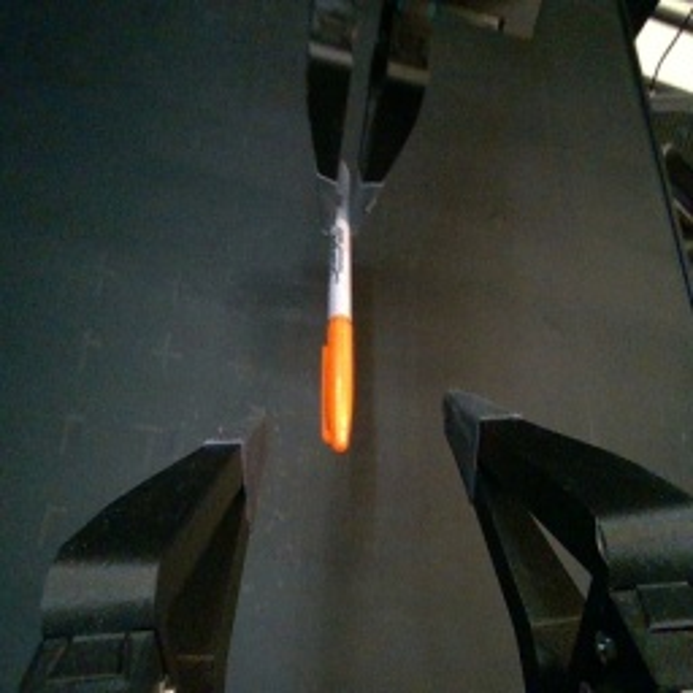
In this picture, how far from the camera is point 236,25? Estimated at 35.8 cm.
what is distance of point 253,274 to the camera About 29.6 cm.
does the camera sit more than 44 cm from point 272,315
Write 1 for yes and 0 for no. 0
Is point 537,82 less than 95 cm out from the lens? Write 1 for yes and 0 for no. 1
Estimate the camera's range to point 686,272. That's 35.0 cm.
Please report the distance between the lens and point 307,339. Maybe 28.9 cm.
